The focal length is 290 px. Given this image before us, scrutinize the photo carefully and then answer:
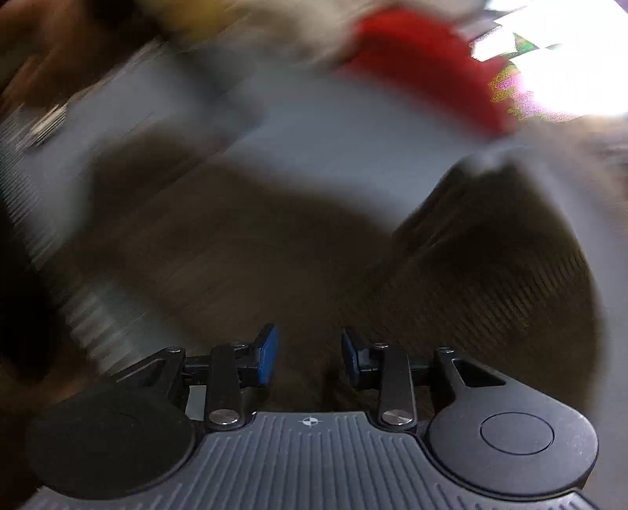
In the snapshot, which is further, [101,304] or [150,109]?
[150,109]

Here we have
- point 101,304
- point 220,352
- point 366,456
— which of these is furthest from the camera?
point 101,304

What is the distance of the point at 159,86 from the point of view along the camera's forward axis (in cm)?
61.1

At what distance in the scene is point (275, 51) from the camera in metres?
0.970

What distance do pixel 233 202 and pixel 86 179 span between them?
0.781 ft

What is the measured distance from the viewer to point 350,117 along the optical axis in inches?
24.62

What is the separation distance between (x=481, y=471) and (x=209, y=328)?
234 mm

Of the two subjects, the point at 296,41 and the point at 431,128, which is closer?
the point at 431,128

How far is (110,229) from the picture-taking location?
288mm

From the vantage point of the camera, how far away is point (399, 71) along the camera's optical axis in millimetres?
818

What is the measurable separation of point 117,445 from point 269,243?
27.9 centimetres

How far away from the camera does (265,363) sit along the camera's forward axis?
99 mm

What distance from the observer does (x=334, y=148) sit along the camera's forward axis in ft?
1.634

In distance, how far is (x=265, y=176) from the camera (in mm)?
390

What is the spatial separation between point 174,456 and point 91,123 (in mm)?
677

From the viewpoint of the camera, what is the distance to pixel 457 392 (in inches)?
2.58

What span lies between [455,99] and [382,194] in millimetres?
656

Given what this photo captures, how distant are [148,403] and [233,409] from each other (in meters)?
0.021

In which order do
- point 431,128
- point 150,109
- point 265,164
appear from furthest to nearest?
point 431,128
point 150,109
point 265,164

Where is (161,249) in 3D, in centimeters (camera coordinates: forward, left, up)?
(28.5, 15.1, 1.6)

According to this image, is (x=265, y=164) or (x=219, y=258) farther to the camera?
(x=265, y=164)

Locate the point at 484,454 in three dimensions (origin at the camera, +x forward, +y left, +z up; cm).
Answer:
(4.2, -3.5, -3.7)

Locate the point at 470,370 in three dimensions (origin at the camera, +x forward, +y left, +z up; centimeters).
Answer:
(7.9, -5.0, -3.3)
